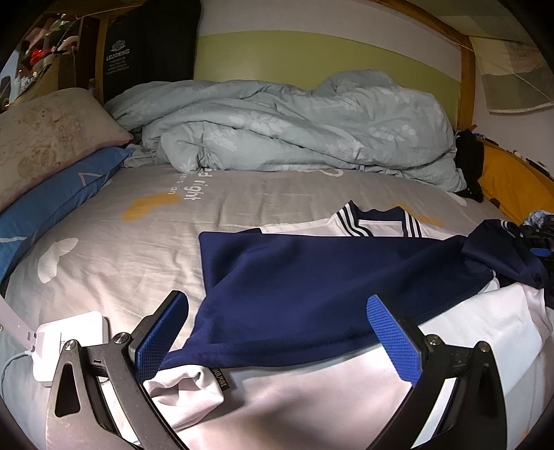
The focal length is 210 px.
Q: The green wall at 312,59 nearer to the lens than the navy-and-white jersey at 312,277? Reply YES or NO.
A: NO
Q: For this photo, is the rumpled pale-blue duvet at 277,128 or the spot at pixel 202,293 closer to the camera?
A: the spot at pixel 202,293
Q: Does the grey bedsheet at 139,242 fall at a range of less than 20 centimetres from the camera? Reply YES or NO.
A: NO
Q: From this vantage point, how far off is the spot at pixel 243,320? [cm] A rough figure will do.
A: 19 centimetres
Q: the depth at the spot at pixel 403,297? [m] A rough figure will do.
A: 0.21 metres
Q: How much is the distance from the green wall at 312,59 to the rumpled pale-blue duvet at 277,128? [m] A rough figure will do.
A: 0.54 metres
